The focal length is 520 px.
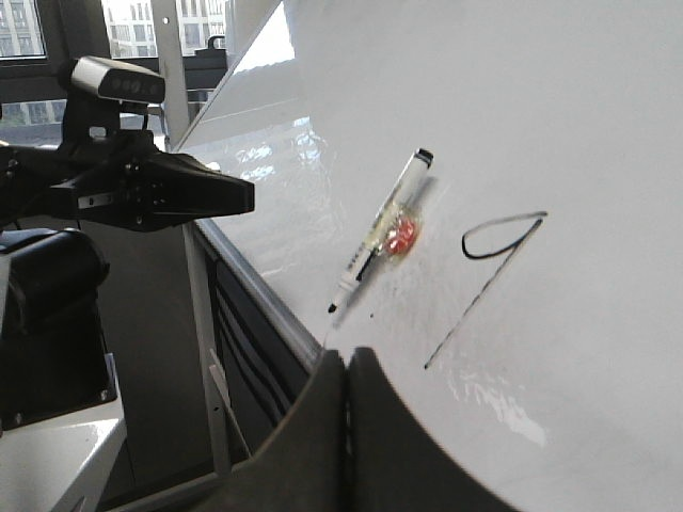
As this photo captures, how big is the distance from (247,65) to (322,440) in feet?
2.817

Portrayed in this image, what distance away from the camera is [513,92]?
1.221ft

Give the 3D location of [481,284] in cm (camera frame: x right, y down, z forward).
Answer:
(8.2, 2.4, 31.6)

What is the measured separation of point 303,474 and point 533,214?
0.906 ft

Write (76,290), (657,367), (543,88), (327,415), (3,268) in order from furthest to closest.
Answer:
(76,290), (3,268), (543,88), (657,367), (327,415)

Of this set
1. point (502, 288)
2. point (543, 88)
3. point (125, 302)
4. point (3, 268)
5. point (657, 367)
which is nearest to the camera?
point (657, 367)

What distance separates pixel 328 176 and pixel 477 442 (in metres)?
0.303

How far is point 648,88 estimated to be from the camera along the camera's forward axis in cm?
29.6

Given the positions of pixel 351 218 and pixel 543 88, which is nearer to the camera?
pixel 543 88

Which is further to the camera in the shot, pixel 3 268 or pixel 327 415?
pixel 3 268

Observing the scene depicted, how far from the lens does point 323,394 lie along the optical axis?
90 millimetres

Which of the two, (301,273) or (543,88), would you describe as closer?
(543,88)

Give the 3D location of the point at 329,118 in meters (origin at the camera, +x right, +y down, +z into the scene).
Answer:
(-0.018, -0.135, 0.562)

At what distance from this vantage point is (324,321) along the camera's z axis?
41.0 cm

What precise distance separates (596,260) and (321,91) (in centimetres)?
41.2

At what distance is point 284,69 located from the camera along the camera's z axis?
719mm

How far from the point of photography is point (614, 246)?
26.9 cm

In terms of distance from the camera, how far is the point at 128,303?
1.007m

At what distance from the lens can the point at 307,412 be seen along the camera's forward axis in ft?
0.277

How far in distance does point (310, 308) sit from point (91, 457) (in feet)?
0.760

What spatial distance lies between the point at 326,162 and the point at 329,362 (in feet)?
1.421

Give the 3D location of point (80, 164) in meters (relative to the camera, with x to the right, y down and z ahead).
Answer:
(-0.187, -0.056, 0.371)

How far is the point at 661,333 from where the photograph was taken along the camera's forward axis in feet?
0.770
